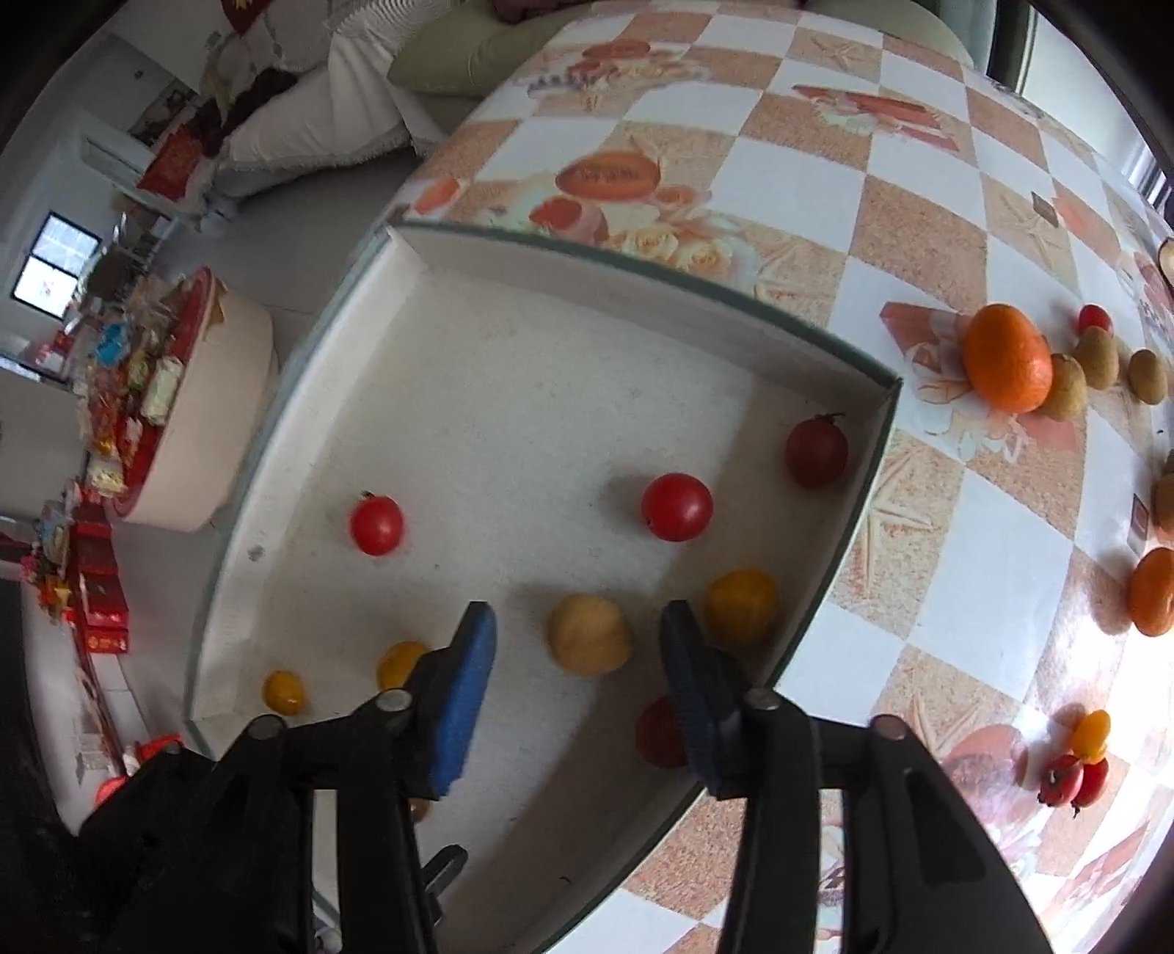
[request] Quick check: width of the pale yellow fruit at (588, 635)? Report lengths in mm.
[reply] Best guess: 24 millimetres.
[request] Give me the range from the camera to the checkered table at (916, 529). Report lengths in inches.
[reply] Looks like 5 inches.
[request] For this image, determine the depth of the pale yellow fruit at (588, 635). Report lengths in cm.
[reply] It's roughly 12 centimetres from the lens.
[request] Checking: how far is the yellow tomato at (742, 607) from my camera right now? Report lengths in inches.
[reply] 4 inches from the camera.
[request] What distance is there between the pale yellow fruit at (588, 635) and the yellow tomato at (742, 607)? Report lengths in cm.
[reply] I get 4 centimetres.
